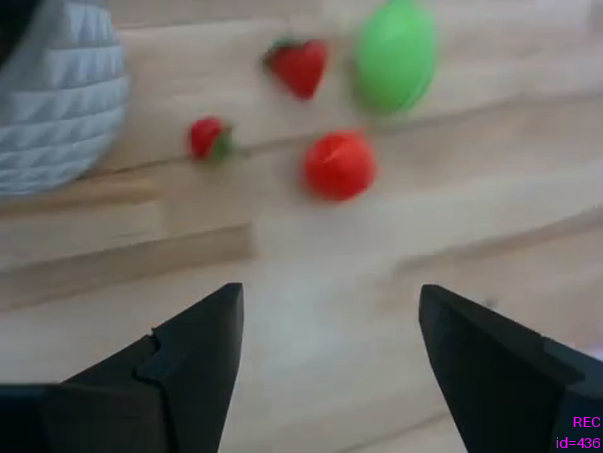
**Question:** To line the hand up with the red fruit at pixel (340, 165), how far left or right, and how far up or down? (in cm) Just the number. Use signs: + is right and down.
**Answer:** [1.5, -0.9]

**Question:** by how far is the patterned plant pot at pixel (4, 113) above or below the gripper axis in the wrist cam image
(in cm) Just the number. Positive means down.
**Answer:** -4.6

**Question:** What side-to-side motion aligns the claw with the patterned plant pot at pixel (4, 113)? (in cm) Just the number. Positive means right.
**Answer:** -10.7

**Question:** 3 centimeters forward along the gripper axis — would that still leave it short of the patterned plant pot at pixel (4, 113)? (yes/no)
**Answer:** Yes

